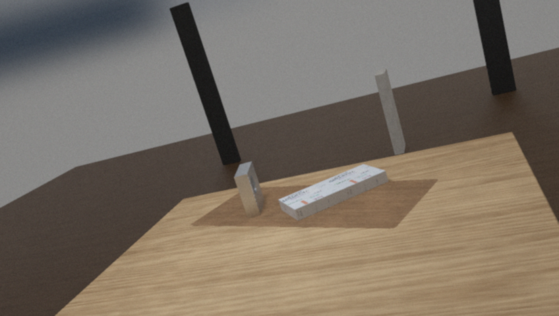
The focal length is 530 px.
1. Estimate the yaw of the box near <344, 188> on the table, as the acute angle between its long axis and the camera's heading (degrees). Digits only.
73
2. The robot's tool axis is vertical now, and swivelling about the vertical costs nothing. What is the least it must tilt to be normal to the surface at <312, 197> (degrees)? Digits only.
1
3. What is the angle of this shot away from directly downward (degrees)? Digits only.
76
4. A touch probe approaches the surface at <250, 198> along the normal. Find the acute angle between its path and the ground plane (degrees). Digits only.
0
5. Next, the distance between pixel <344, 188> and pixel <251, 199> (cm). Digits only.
20.5
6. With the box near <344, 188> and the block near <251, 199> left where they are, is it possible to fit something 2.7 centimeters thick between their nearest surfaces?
yes
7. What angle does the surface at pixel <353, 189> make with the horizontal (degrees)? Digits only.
90
